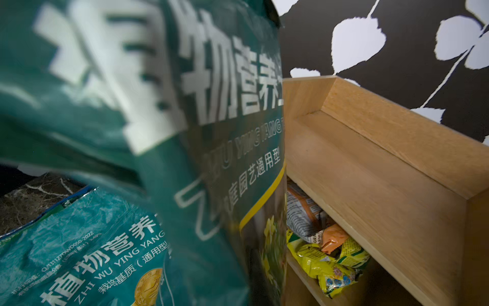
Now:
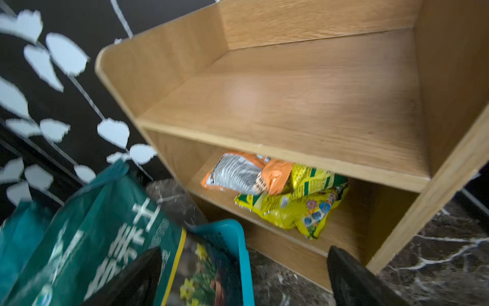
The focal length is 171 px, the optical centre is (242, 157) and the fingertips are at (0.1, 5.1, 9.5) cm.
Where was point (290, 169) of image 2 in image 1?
[342, 242]
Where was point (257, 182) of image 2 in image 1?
[315, 235]
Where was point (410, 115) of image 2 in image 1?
[453, 273]
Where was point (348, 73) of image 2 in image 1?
[411, 205]
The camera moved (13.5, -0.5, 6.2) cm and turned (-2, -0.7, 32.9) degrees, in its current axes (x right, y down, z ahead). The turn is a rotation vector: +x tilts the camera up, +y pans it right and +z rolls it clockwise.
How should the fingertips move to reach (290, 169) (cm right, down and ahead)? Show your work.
In image 1: (342, 242)
Lens distortion: small
With the camera's turn undone = (342, 242) rotated by (2, 0.7, -32.9) degrees = (372, 168)
Disparity in x = 372 - 290 = 82 px
Pixels from centre = 372 - 242 = 130 px
Depth = (focal length * move right - pixels from centre * move ahead) / disparity = (171 * 13.5 - 130 * 6.2) / 82 = (2308.5 - 806) / 82 = 1502.5 / 82 = 18.3 cm
Right of the camera = (x - centre x) * depth / focal length = (290 - 242) * 18.3 / 171 = 5.1 cm
Down from the camera = (y - centre y) * depth / focal length = (169 - 157) * 18.3 / 171 = 1.3 cm
From the fingertips = (right, down, depth) - fingertips = (5.1, 1.3, 18.3) - (0.1, 5.1, 9.5) = (5.0, -3.8, 8.8) cm
Between the fingers? no
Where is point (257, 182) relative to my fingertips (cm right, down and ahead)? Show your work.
In image 1: (315, 235)
Lens distortion: small
With the camera's turn undone = (315, 235) rotated by (2, 0.7, -32.9) degrees = (346, 177)
Disparity in x = 346 - 257 = 89 px
Pixels from centre = 346 - 242 = 104 px
Depth = (focal length * move right - pixels from centre * move ahead) / disparity = (171 * 13.5 - 104 * 6.2) / 89 = (2308.5 - 644.8) / 89 = 1663.7 / 89 = 18.7 cm
Right of the camera = (x - centre x) * depth / focal length = (257 - 242) * 18.7 / 171 = 1.6 cm
Down from the camera = (y - centre y) * depth / focal length = (182 - 157) * 18.7 / 171 = 2.7 cm
From the fingertips = (right, down, depth) - fingertips = (1.6, 2.7, 18.7) - (0.1, 5.1, 9.5) = (1.5, -2.4, 9.2) cm
Between the fingers? no
